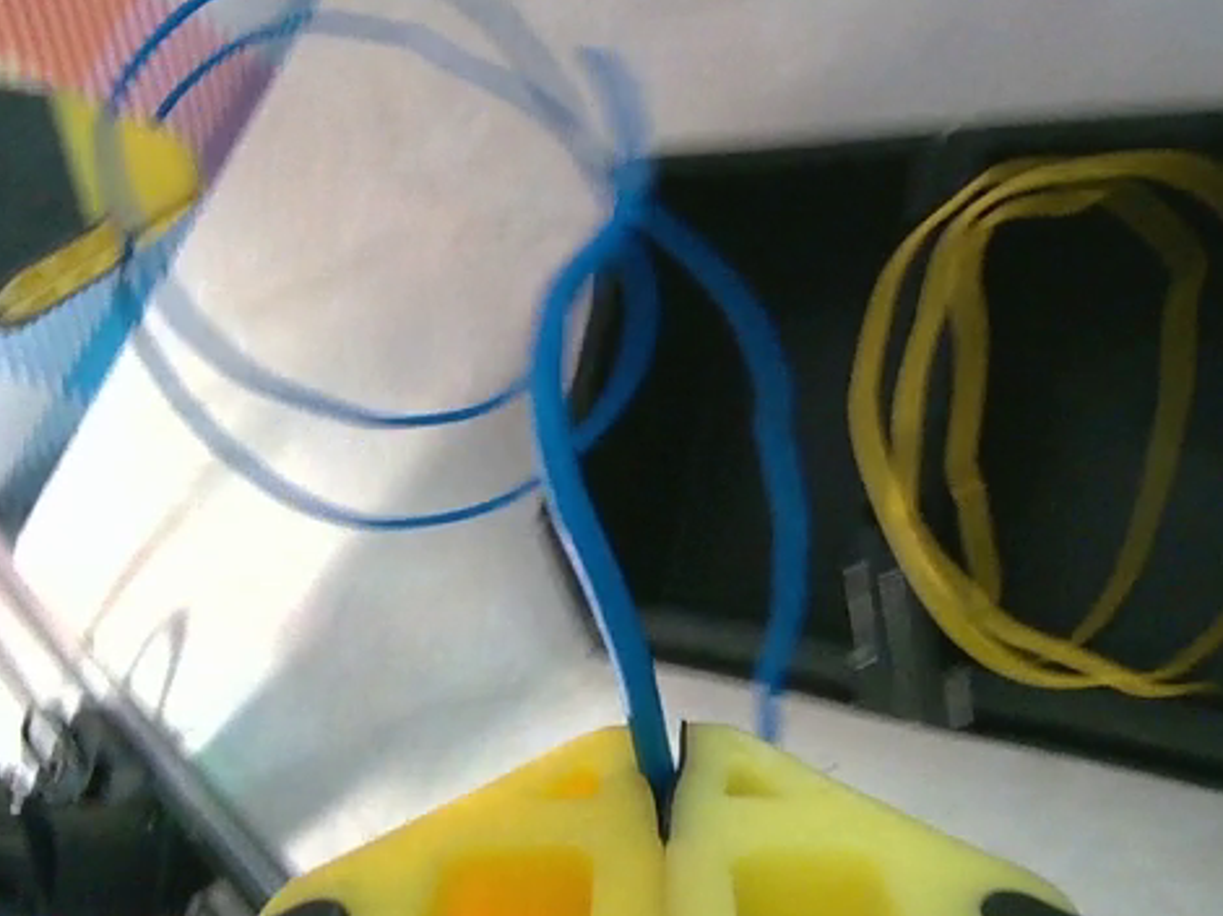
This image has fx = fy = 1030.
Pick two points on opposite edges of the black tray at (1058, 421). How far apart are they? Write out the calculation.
Physical size: about 18.1 cm
Edges: (1036, 122), (1083, 750)
Size in the image = sqrt((1083 - 1036)^2 + (750 - 122)^2) = 630 px
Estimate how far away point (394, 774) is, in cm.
43.8
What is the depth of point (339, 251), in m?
0.568
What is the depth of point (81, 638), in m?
0.571
